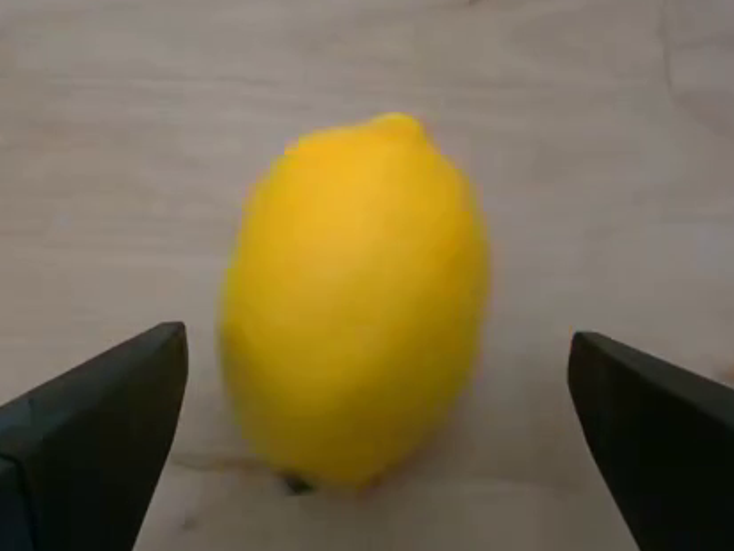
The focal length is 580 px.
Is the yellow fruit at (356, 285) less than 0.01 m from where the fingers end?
No
